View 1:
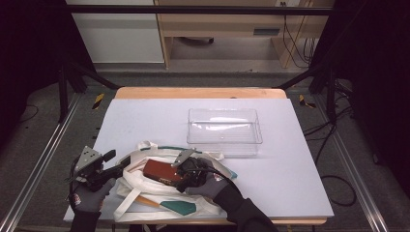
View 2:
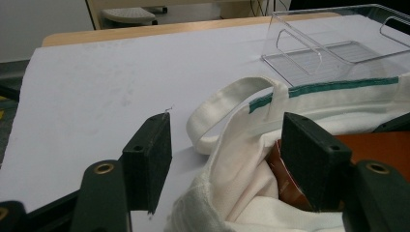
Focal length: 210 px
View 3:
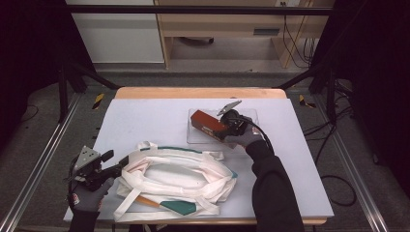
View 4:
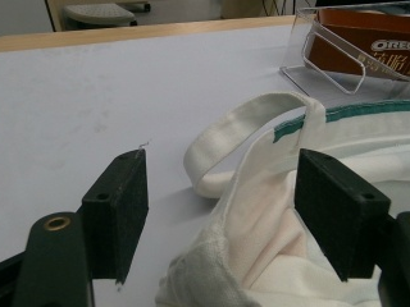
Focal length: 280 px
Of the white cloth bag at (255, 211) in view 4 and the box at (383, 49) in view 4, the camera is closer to the white cloth bag.
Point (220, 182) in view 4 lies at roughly 19.9 cm from the camera.
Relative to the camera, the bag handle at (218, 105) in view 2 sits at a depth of 17.6 cm.
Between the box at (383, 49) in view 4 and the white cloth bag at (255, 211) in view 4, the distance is 26.1 cm.
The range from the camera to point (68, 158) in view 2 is 20.7 cm.
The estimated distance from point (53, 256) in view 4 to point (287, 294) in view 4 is 12.8 cm.
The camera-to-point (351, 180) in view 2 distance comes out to 6.5 cm.
